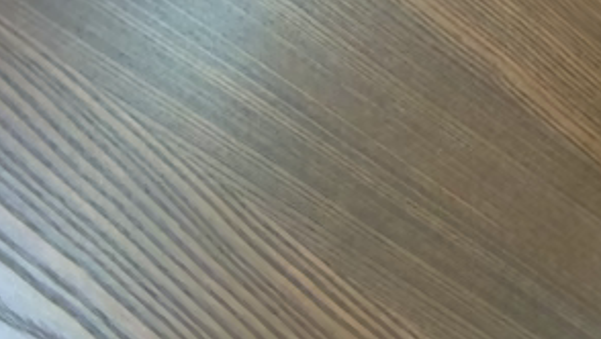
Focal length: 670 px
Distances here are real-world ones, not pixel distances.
| point-to-point distance pixel (15, 129)–pixel (405, 250) | 194 millimetres |
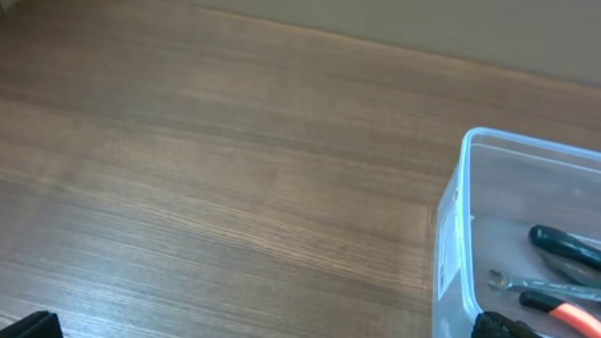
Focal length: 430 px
| point-to-point distance pixel (319, 3)–pixel (249, 324) | 455 millimetres |
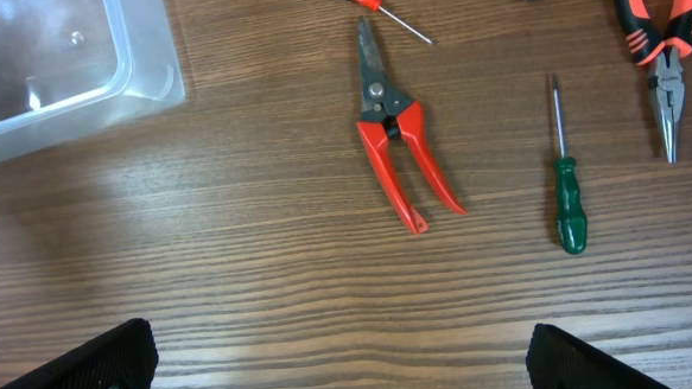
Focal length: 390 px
| point-to-point distance pixel (26, 49)–pixel (458, 152) | 383 millimetres |
